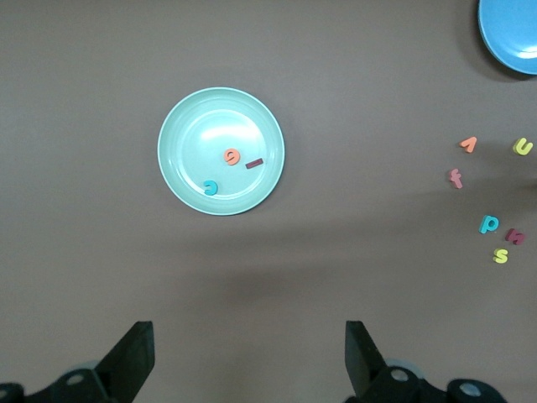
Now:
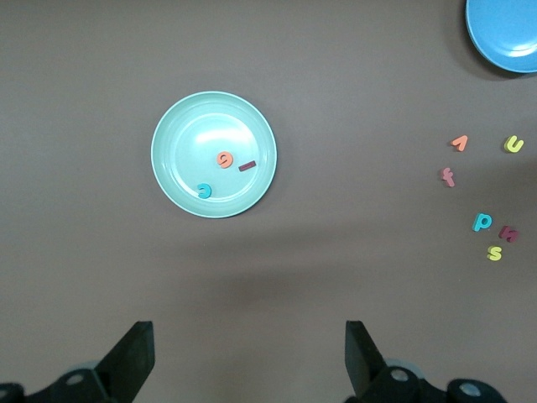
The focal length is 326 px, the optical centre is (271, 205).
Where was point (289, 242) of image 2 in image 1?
[295, 241]
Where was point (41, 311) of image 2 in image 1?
[43, 307]
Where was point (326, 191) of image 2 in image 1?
[333, 190]
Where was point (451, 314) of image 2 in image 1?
[456, 316]
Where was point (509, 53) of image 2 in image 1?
[520, 54]
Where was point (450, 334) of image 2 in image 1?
[455, 336]
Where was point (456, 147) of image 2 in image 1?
[465, 148]
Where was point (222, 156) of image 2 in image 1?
[229, 153]
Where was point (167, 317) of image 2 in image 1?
[170, 315]
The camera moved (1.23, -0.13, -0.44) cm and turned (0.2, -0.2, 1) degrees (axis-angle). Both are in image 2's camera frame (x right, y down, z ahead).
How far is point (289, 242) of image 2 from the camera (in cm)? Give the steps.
In image 1: (295, 241)
Lens distortion: small
Without the rotation = (295, 241) rotated by (-0.2, 0.2, -1) degrees = (297, 242)
Shift in x = 297 − 289 = 8 px, too small to triangulate
Estimated depth ≈ 55.3 cm
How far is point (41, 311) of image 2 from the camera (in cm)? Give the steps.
In image 1: (43, 307)
Lens distortion: small
Without the rotation = (43, 307) rotated by (-0.2, 0.2, -1) degrees = (46, 312)
Shift in x = 46 − 41 = 5 px, too small to triangulate
Estimated depth ≈ 56.5 cm
